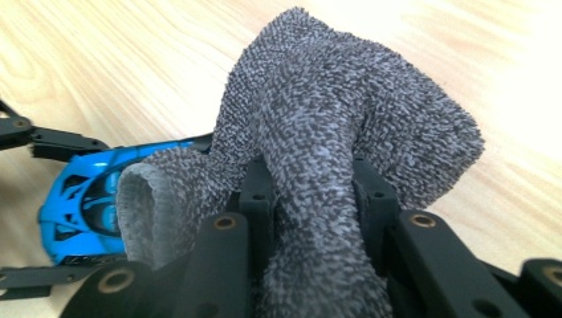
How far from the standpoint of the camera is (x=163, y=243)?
8.7cm

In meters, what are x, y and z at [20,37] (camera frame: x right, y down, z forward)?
(-0.223, -0.105, 0.246)

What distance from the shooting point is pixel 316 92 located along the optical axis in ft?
0.28

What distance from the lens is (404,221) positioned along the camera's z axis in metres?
0.07

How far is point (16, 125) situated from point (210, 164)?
0.437 feet

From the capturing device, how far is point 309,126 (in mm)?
80

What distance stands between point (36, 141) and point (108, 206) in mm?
54

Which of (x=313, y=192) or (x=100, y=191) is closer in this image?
(x=313, y=192)

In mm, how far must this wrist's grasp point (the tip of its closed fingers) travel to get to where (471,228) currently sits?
115

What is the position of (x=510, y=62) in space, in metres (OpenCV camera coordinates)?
(0.163, -0.068, 0.201)

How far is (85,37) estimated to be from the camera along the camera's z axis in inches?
9.48

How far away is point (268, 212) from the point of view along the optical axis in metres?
0.07

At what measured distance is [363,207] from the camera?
0.07 m

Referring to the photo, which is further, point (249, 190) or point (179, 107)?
point (179, 107)

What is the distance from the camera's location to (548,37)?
0.21 m

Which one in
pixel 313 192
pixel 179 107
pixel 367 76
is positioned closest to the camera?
pixel 313 192

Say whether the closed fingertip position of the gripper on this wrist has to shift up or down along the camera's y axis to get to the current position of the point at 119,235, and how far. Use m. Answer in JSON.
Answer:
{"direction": "down", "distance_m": 0.032}

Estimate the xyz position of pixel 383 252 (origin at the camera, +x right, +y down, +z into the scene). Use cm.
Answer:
(2.6, 2.3, 7.1)

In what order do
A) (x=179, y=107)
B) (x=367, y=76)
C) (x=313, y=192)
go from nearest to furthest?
(x=313, y=192), (x=367, y=76), (x=179, y=107)

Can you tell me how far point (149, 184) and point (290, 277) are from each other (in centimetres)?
5.2

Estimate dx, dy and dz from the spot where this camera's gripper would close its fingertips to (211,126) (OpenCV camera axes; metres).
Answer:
(-0.056, -0.031, 0.086)

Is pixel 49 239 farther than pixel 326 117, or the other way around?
pixel 49 239

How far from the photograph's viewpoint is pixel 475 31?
214 mm

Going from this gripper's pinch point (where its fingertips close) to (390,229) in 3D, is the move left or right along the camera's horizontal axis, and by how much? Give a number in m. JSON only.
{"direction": "right", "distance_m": 0.018}

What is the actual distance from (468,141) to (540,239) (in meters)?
0.11

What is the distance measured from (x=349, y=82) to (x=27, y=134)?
176 mm
